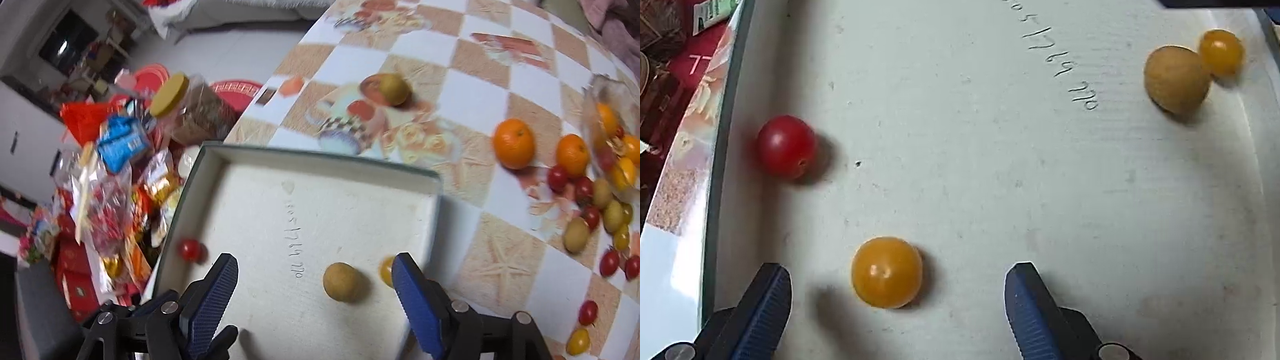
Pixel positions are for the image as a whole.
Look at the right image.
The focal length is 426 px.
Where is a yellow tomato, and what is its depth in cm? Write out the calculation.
Location: (886, 272)
Edge pixels: (849, 273), (924, 273)
Size in the image = 924 − 849 = 75 px
Actual size ≈ 2.2 cm
Depth = focal length × actual size ÷ size in the image = 426 × 2.2 ÷ 75 = 12.5 cm
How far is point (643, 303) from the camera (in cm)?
14.5
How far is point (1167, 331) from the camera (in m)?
0.119
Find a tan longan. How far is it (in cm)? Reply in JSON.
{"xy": [1177, 79], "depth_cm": 12.8}
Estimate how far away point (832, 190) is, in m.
0.147
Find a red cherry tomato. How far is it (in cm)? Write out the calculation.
Location: (787, 145)
Edge pixels: (758, 134), (817, 163)
Size in the image = √((817 − 758)² + (163 − 134)²) = 66 px
Actual size ≈ 2.2 cm
Depth = focal length × actual size ÷ size in the image = 426 × 2.2 ÷ 66 = 14.2 cm
